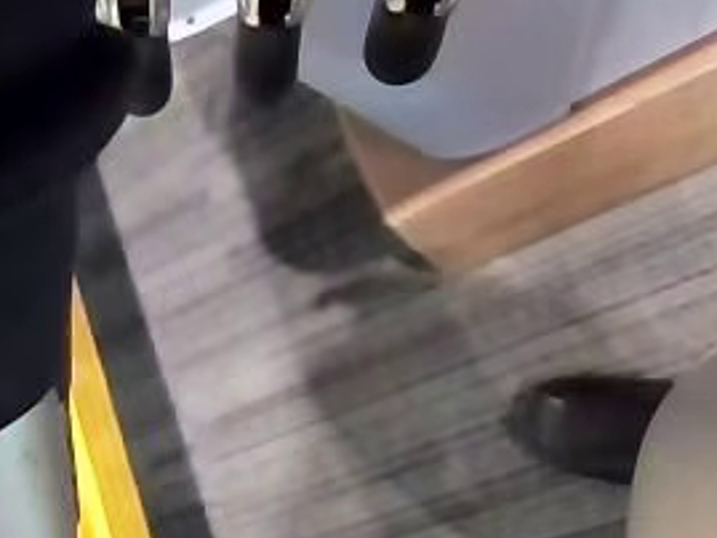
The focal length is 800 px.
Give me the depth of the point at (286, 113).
69.6 centimeters
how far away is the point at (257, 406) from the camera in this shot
66.2 centimeters
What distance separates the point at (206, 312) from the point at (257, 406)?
9.0 centimeters
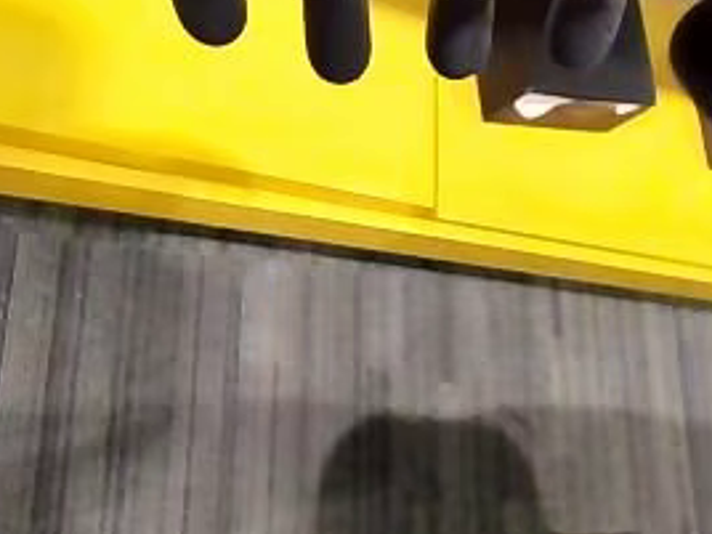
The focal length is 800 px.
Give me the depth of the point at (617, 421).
71.4 centimeters
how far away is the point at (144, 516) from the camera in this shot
57.7 centimeters
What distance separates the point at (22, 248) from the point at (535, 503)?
43.0 centimeters
